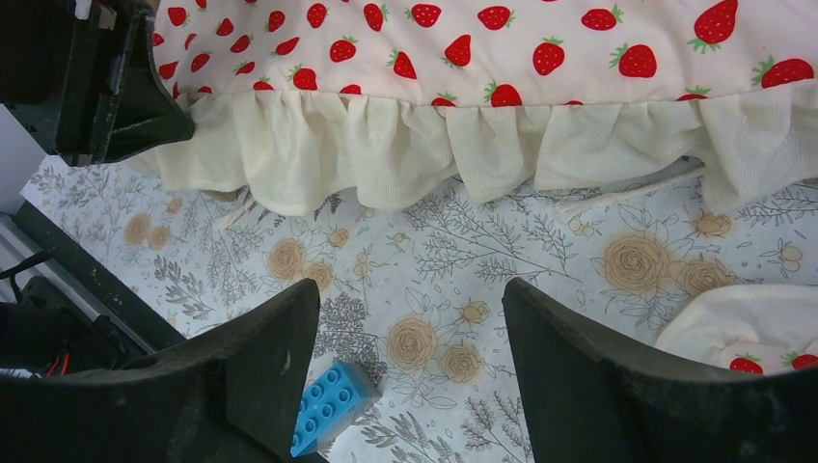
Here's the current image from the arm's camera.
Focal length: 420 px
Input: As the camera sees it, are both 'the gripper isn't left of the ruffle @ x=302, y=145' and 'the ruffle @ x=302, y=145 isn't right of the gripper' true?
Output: yes
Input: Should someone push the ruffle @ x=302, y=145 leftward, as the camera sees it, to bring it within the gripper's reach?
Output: no
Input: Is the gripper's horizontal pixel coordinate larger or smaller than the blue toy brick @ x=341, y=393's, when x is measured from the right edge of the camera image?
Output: smaller
